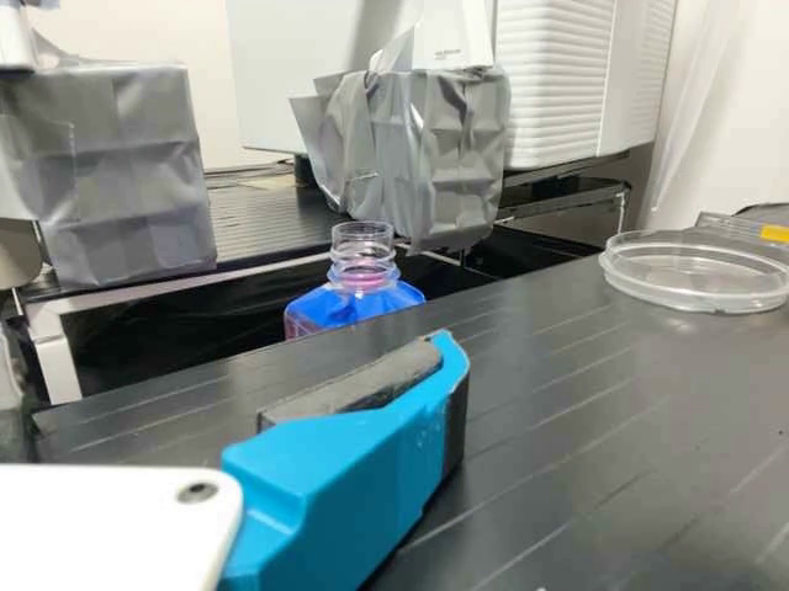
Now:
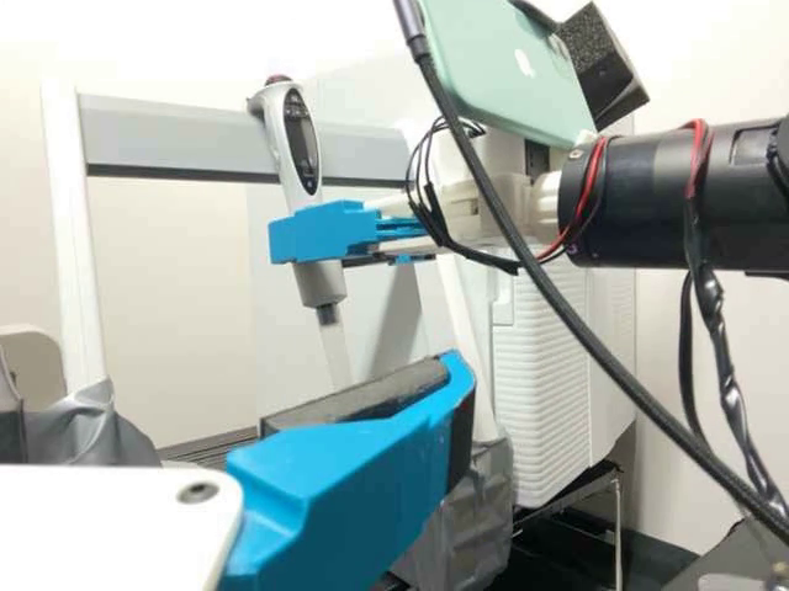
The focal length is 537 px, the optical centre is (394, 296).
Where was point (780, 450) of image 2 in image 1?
out of view
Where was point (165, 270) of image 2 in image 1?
out of view
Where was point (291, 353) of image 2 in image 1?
[269, 39]
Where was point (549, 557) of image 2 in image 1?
hidden
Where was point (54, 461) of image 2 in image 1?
out of view
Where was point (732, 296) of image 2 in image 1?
out of view
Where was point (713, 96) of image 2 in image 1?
out of view
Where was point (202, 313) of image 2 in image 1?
[176, 22]
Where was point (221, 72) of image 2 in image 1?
out of view
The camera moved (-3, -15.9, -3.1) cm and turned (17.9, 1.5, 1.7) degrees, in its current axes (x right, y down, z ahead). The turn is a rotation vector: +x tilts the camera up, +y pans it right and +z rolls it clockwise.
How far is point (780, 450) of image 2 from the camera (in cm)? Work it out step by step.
Same point in image 1: out of view, so can't triangulate
Depth ≈ 66.5 cm
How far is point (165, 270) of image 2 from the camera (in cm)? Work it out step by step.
Same point in image 1: out of view, so can't triangulate
Depth ≈ 87.1 cm
